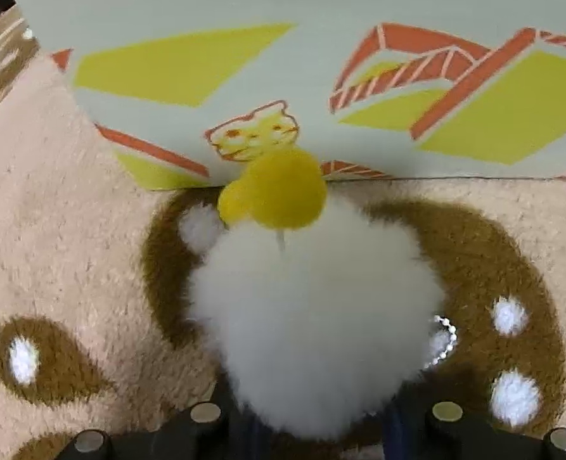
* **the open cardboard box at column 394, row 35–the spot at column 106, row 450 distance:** 108 millimeters
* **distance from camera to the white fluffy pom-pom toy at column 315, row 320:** 78 millimeters
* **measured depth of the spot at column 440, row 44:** 77 millimeters
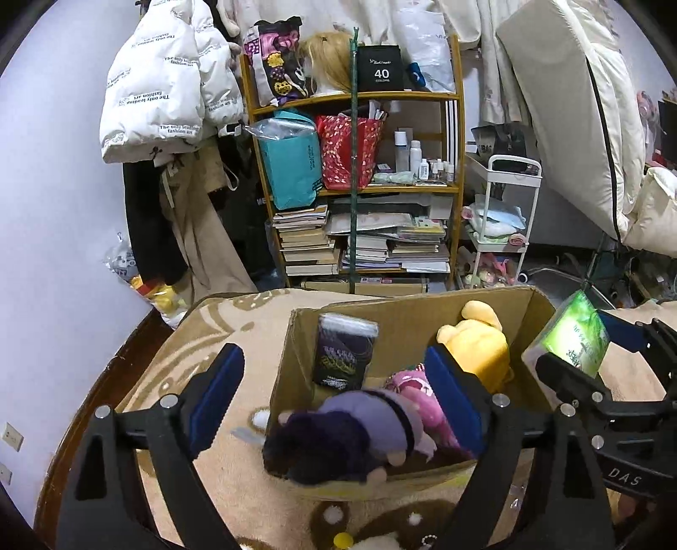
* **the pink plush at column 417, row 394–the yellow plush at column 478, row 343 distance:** 70 millimeters
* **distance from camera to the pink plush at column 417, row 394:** 177 millimeters
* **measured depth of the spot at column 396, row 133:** 779 millimeters
